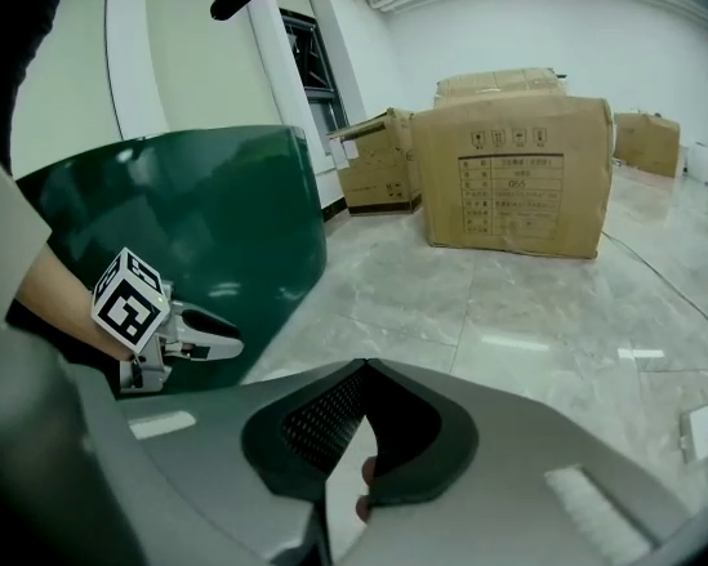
Q1. I'd like to know which is nearer the camera: the surface at 506,133 or the surface at 335,288.
A1. the surface at 506,133

Q2. depth from camera for the surface at 522,223
Roughly is fine.
A2. Estimated at 42 centimeters.

Q3. Along the viewing direction, how far away is the surface at 321,133? Roughly is fine.
A3. About 156 centimeters from the camera.

Q4. How much distance lies between the surface at 506,133 and the surface at 522,223, point to point? Roughly is fine.
A4. approx 25 centimeters

Q5. From the camera's point of view, is the surface at 475,317 more than 80 centimeters away? True or false?
A5. False

Q6. What depth would a depth sensor at the camera report for the surface at 219,195? Roughly is fine.
A6. It's about 34 centimeters away.

Q7. What's the distance to the surface at 285,348 from the camera position? Roughly is fine.
A7. Its depth is about 52 centimeters.

Q8. What is the true 3D distance from the surface at 285,348 to the surface at 475,317? Roughly is fine.
A8. Approximately 49 centimeters.

